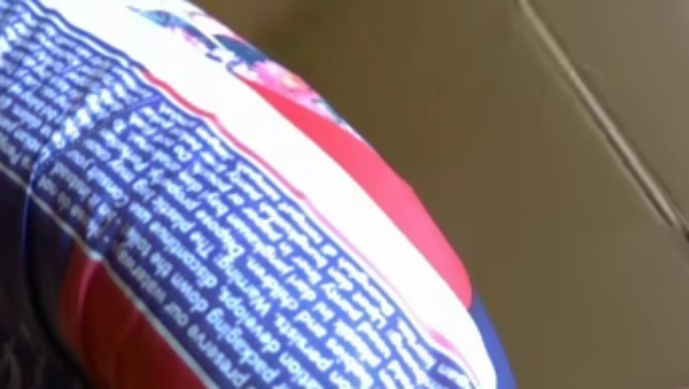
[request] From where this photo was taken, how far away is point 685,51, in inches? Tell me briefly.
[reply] The depth of point 685,51 is 32.8 in.
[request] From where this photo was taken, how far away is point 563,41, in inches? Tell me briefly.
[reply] The depth of point 563,41 is 35.2 in.
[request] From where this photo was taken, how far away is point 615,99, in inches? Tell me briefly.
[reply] The depth of point 615,99 is 34.3 in.
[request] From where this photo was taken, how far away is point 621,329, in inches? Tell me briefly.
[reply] The depth of point 621,329 is 34.3 in.
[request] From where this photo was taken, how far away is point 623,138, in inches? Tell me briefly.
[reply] The depth of point 623,138 is 34.0 in.
